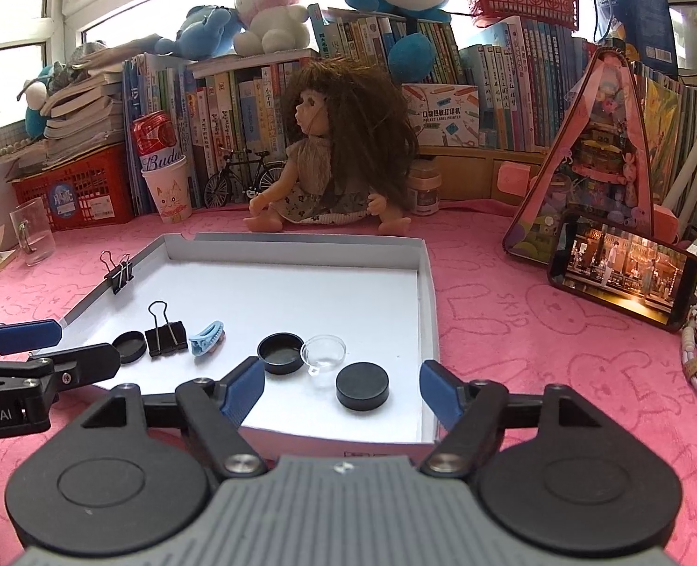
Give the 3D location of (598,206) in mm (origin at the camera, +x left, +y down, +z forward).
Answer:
(-263, -79, 291)

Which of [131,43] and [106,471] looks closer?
[106,471]

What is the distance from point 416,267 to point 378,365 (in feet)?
0.479

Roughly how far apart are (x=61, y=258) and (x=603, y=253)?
737 millimetres

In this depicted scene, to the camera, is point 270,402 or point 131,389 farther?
point 270,402

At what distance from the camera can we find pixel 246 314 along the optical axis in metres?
0.291

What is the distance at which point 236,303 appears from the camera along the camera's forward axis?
304mm

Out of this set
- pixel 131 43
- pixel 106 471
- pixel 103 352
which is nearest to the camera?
pixel 106 471

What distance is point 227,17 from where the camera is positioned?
17.19 inches

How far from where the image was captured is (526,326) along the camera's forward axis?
0.867ft

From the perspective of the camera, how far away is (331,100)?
14.47 inches

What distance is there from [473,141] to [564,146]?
21.7 centimetres

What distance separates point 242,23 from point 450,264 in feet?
1.913

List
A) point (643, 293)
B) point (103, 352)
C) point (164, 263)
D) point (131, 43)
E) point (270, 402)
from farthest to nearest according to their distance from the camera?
point (131, 43)
point (164, 263)
point (643, 293)
point (270, 402)
point (103, 352)

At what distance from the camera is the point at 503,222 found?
1.480 ft

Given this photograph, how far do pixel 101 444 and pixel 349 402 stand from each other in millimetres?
164

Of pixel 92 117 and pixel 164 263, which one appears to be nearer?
pixel 164 263

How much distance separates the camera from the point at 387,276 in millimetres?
335

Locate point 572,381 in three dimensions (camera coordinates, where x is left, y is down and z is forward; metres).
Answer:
(-0.161, 0.071, 0.206)

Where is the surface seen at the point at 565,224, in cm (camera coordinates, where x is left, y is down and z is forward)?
(-21.7, -5.7, 29.5)

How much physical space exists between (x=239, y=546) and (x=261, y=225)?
0.430 metres

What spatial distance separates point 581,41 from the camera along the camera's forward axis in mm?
376

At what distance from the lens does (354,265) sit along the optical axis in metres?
0.351
